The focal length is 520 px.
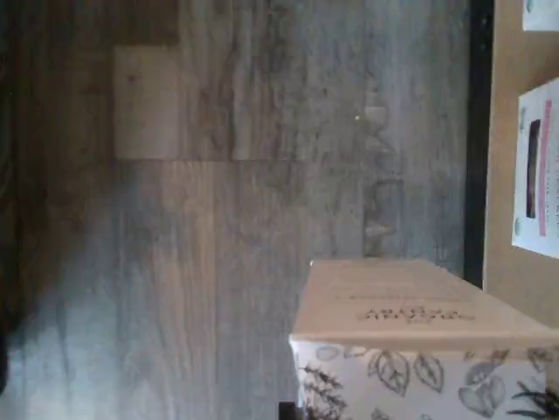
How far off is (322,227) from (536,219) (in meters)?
0.192

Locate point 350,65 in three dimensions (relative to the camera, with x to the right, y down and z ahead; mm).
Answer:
(59, -144, 494)

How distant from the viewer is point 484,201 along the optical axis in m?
0.436

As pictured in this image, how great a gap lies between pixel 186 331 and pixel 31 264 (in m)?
0.165

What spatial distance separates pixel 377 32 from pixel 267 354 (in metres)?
0.323

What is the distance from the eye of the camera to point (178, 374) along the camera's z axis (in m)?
0.521

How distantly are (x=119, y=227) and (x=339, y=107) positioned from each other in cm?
24.2

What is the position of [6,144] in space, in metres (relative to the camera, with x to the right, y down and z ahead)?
(-0.272, -0.072, 0.514)

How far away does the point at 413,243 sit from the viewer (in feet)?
1.652

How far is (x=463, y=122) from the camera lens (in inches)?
19.45

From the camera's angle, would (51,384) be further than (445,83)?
Yes

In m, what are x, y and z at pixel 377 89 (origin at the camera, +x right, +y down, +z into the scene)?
(0.085, -0.121, 0.494)

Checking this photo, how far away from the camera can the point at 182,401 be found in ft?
1.716

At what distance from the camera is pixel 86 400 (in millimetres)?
527

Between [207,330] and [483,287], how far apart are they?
10.18 inches

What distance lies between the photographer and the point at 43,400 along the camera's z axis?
1.738ft

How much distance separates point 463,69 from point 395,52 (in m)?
0.065

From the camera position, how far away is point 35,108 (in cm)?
51.0

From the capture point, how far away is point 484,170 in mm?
439
